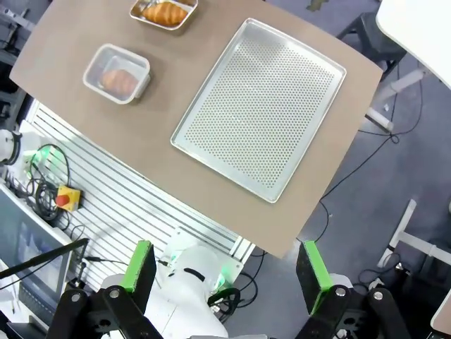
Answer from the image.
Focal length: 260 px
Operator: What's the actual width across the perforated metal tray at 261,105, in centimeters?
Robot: 31.0 centimeters, roughly.
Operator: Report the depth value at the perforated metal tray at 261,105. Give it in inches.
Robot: About 24.6 inches.
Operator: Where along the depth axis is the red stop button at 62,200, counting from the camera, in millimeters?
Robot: Estimated at 729 millimeters.
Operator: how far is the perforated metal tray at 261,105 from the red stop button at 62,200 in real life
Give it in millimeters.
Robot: roughly 688 millimeters
